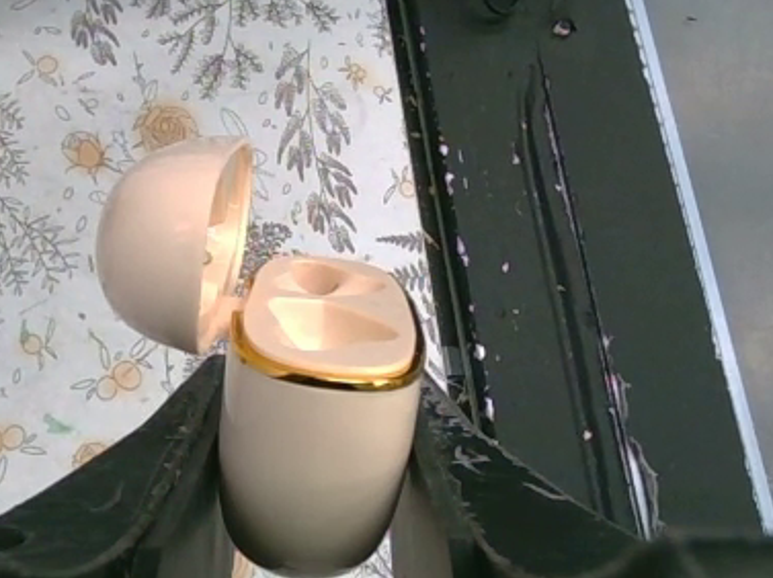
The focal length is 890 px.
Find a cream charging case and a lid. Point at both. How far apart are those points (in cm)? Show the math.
Cream charging case: at (318, 328), depth ≈ 10.1 cm
Lid: at (173, 222), depth ≈ 9.1 cm
Offset across the image ≈ 1.9 cm
Depth offset = 10.1 - 9.1 = 1.0 cm
Straight-line distance = √(offset across the image² + depth offset²) = √(1.9² + 1.0²) = 2.1 cm
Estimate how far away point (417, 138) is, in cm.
43.8
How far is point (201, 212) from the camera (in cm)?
9.1
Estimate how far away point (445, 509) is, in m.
0.08
